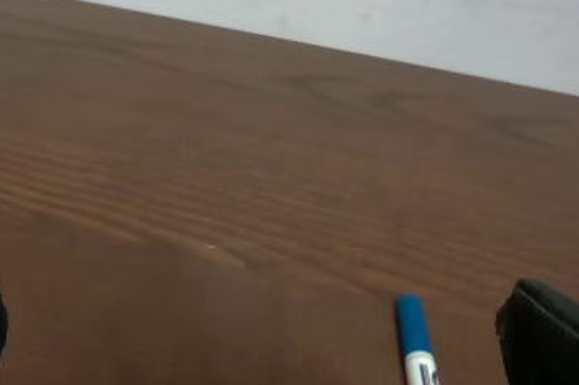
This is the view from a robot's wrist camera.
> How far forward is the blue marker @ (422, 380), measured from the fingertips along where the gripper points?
10 cm
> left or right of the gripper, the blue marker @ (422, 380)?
right
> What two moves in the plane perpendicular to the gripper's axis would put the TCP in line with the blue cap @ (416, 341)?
9 cm to the right and 15 cm down
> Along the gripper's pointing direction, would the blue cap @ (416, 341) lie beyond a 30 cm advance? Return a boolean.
false
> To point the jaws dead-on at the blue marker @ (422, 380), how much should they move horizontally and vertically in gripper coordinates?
8 cm to the right and 16 cm down
